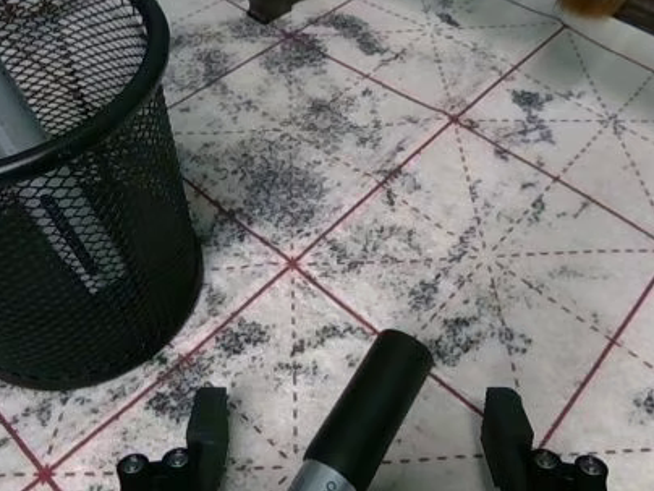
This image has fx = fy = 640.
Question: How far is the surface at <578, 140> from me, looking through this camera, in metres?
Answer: Approx. 0.268 m.

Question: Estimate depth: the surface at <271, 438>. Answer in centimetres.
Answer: Approx. 19.3 cm.

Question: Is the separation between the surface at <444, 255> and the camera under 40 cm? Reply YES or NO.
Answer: YES.

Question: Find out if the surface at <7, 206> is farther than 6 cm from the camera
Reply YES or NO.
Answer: YES.

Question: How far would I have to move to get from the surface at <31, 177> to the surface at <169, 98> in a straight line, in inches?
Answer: Approx. 6.4 in.

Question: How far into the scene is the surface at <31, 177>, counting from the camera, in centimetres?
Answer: Approx. 13.0 cm.

